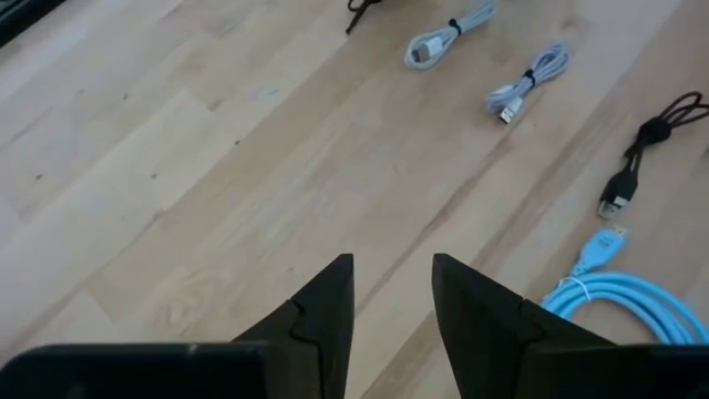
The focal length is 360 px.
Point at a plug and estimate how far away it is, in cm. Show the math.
Pixel: (604, 245)
Edges: (577, 276), (620, 227)
Apparent span = √((620 − 577)² + (276 − 227)²) = 65 px
Actual span ≈ 5.3 cm
Depth = focal length × actual span ÷ apparent span = 360 × 5.3 ÷ 65 = 29.4 cm
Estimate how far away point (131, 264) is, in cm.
31.6
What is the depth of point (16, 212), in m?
0.339
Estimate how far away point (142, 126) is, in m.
0.359
